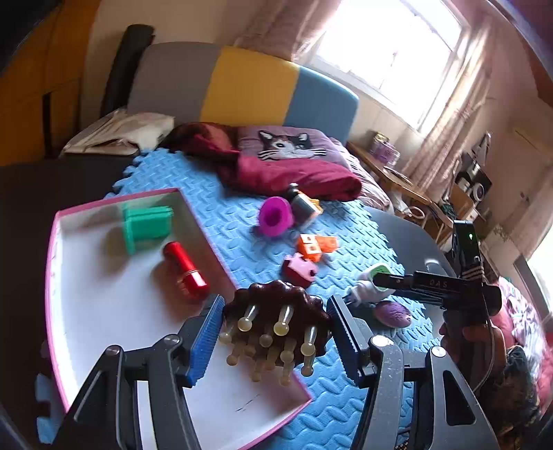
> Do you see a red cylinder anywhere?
Yes.
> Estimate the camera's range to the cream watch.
Not in view.
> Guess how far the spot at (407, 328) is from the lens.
27.7 centimeters.
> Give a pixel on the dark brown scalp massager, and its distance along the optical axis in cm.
(276, 308), 10.5 centimeters
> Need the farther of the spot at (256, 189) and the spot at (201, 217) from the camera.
The spot at (256, 189).
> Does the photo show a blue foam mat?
Yes.
